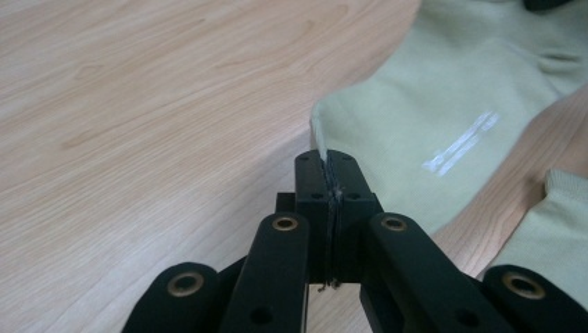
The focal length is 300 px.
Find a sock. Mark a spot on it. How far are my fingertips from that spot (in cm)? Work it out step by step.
Where the fingertips would meet: pixel (319, 186), depth ≈ 11.4 cm
Sock: pixel (488, 60), depth ≈ 14.8 cm
Forward = object depth − fingertip depth = 14.8 − 11.4 = 3.4 cm
Right of the fingertips ≈ 8.7 cm
Down from the fingertips ≈ -6.0 cm
Straight-line distance = √(forward² + right² + down²) = √(3.4² + 8.7² + (-6.0)²) = 11.1 cm
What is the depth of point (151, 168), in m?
0.189
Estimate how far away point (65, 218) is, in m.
0.171
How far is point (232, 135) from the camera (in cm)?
20.4
